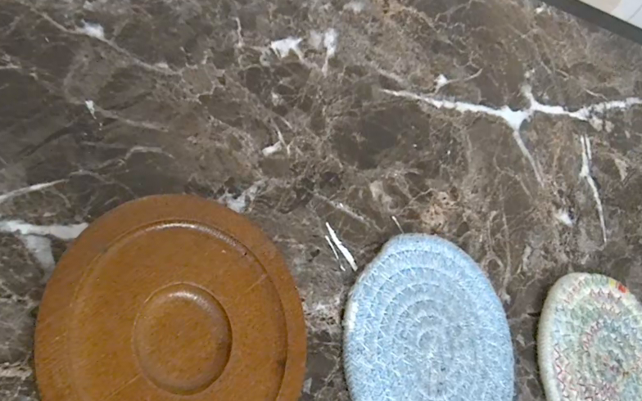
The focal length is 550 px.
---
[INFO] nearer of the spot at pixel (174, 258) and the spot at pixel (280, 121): The spot at pixel (174, 258)
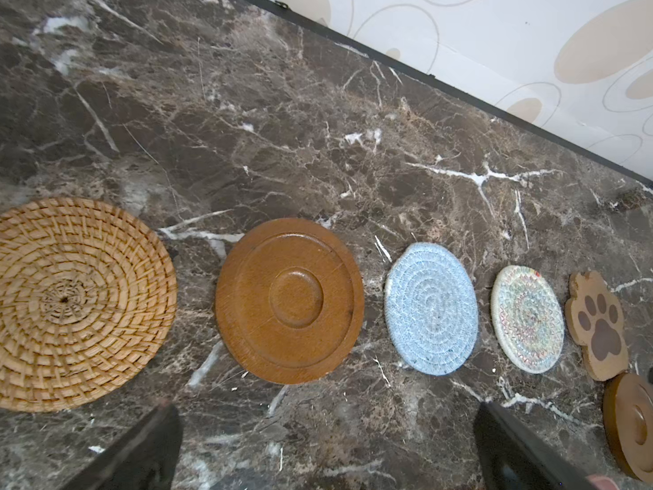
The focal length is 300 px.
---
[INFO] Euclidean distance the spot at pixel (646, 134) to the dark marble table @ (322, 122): 56.2 cm
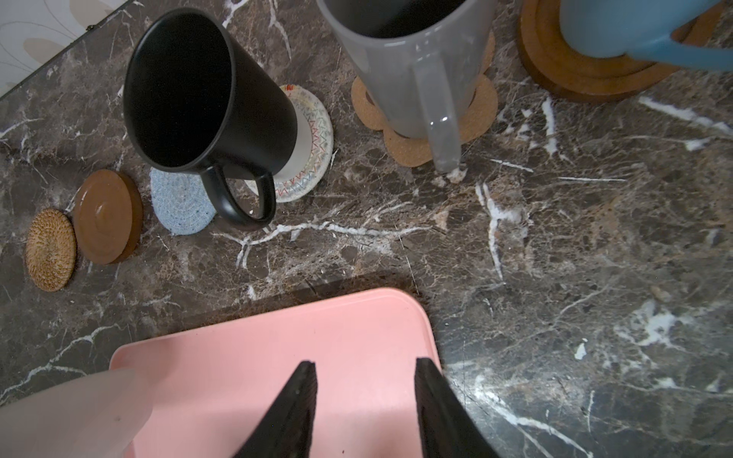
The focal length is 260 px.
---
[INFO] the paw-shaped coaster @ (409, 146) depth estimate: 21.1 cm
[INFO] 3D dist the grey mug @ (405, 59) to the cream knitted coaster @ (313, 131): 14.6 cm
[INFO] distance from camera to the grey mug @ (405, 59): 10.6 cm
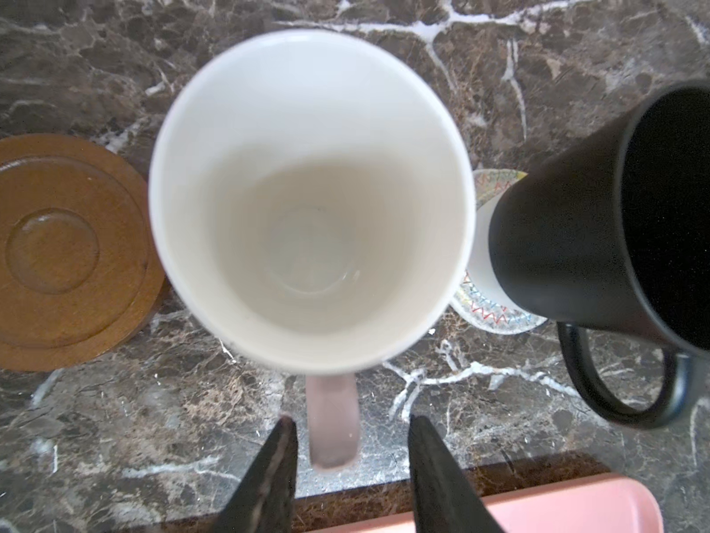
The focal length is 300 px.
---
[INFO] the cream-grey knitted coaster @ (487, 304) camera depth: 19.7 cm
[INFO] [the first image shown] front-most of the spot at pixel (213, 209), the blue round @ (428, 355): The spot at pixel (213, 209)
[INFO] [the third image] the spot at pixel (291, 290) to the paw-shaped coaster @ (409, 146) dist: 16.5 cm
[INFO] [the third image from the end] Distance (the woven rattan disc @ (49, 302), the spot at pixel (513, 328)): 36.9 cm
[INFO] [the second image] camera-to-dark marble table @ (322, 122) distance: 26.9 cm
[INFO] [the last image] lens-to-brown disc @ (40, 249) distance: 14.9 cm
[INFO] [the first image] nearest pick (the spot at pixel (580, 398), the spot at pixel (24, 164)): The spot at pixel (24, 164)
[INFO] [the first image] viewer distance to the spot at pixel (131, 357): 19.8 cm
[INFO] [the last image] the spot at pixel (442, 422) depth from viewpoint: 19.2 cm
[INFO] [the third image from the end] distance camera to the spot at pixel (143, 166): 20.1 cm
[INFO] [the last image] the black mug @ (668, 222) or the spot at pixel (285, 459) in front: The spot at pixel (285, 459)
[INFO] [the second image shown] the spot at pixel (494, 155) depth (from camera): 36.4 cm
